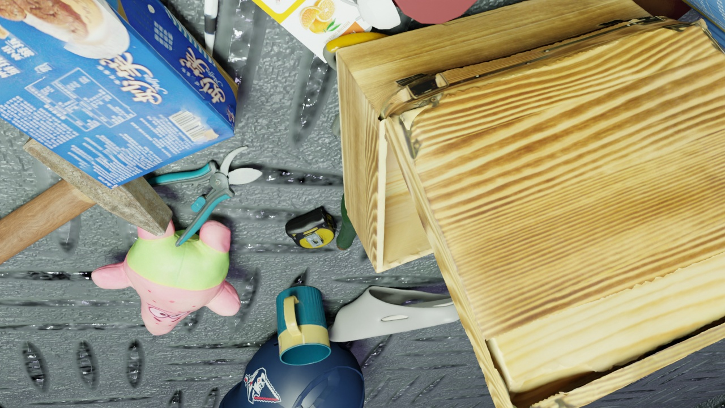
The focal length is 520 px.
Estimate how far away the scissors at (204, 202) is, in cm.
60.4
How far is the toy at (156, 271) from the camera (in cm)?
69.9
